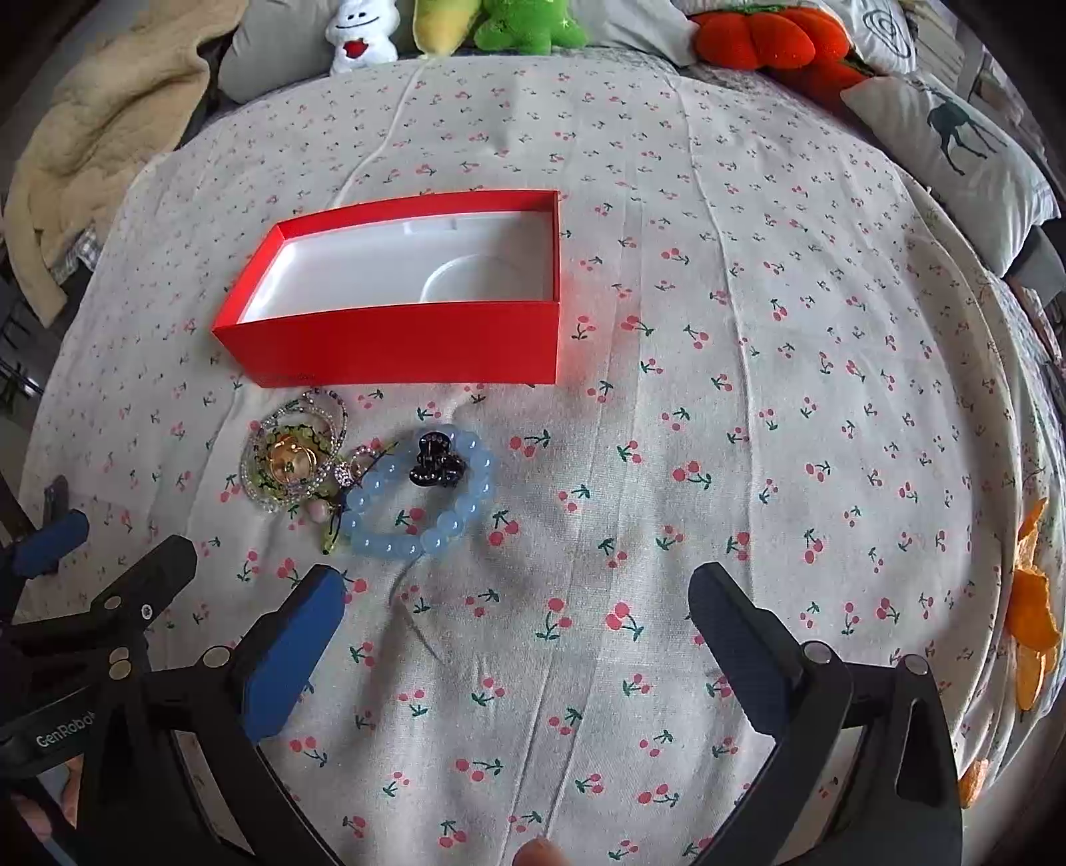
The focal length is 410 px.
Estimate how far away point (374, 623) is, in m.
0.16
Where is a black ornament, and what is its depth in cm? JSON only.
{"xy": [438, 467], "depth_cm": 18.2}
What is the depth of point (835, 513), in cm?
16.8
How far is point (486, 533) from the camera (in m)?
0.18
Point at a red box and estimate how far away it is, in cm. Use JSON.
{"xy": [286, 320], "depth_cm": 16.1}
